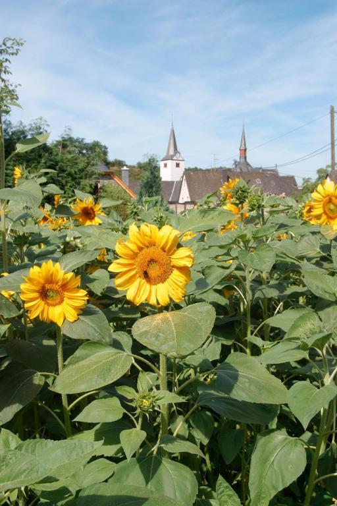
The width across the sunflower at pixel 152,265 works out to 0.25 m.
The sunflower stem at pixel 60,371 is at a depth of 2.40 m.
